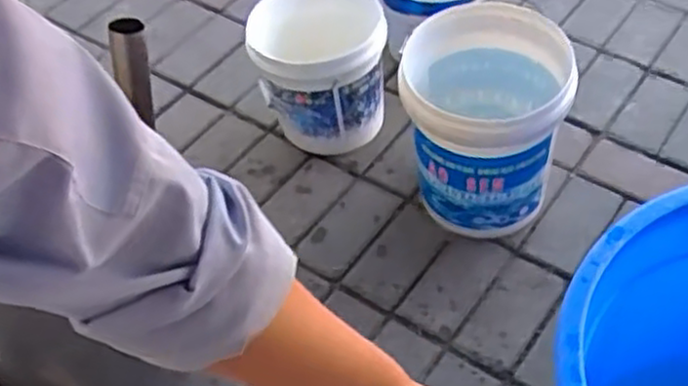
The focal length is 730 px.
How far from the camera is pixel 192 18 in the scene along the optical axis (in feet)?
6.67

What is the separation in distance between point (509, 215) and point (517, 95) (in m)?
0.25

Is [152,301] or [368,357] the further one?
[368,357]

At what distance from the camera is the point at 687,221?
902 mm

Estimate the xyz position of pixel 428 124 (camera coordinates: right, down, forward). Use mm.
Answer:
(146, -113, 1244)

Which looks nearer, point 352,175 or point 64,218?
point 64,218

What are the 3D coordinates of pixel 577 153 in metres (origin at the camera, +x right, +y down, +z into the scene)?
(0.509, -0.087, 1.559)

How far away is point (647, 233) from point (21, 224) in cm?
77.0

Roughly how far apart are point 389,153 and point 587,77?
0.60m

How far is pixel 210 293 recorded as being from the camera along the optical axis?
38.9 cm

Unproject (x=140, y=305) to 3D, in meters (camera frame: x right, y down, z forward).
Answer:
(-0.101, 0.059, 0.388)

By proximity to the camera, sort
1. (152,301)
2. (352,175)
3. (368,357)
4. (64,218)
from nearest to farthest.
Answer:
(64,218) → (152,301) → (368,357) → (352,175)

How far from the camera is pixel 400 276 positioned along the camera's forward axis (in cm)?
140.5

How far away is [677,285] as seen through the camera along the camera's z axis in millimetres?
933

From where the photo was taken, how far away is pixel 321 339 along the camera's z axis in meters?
0.46

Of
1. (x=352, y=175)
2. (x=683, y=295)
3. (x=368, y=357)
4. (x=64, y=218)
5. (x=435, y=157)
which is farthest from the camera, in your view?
(x=352, y=175)

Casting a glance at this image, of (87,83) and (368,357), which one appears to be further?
(368,357)

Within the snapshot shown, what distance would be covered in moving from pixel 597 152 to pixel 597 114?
34.4 centimetres

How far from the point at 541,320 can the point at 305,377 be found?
1.00m

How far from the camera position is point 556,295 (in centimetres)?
139.7

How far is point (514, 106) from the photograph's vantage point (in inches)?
58.48

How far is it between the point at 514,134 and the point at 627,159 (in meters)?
0.45

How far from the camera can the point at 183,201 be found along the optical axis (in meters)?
0.37
